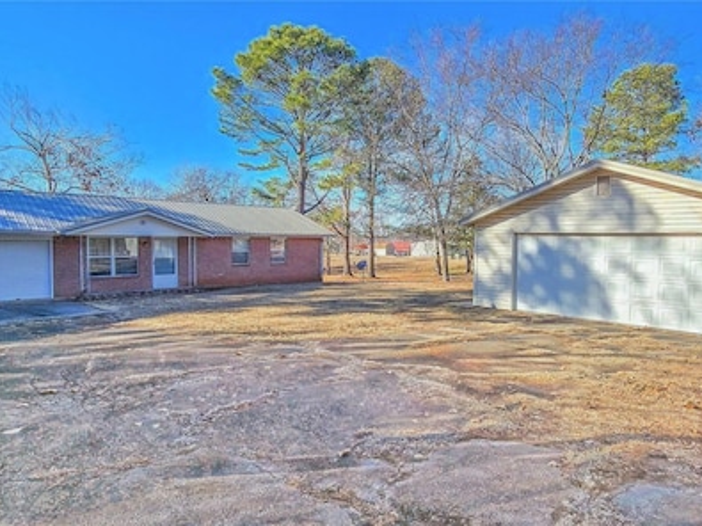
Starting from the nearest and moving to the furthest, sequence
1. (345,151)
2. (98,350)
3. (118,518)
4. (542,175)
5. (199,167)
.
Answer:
(118,518) → (98,350) → (542,175) → (345,151) → (199,167)

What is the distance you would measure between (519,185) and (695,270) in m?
12.3

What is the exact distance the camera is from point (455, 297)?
50.7 ft

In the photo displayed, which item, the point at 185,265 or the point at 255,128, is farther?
the point at 255,128

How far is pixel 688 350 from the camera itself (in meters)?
7.52

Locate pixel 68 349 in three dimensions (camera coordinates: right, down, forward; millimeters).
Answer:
(-4212, 1301, 8588)

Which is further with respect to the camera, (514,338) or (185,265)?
(185,265)

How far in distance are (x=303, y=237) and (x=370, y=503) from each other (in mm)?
18486

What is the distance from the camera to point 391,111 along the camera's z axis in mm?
23504

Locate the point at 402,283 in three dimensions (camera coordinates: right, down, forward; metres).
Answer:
(2.23, 0.86, 22.28)

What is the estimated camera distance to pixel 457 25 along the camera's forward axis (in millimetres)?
19566

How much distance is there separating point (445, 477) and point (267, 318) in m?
8.44

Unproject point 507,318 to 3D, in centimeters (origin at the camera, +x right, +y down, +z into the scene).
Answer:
(330, 118, 1086)

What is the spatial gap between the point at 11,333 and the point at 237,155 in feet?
59.8

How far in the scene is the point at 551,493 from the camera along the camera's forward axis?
10.4 feet

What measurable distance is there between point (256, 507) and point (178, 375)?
3.74m

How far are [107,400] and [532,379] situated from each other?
4.57m

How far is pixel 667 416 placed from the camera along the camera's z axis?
14.9 ft

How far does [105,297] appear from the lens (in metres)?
16.4

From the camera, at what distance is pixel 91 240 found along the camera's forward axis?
1667 centimetres

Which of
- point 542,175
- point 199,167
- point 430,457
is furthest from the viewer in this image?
point 199,167

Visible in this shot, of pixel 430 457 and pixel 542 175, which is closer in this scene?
pixel 430 457

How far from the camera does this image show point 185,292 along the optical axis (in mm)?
18062
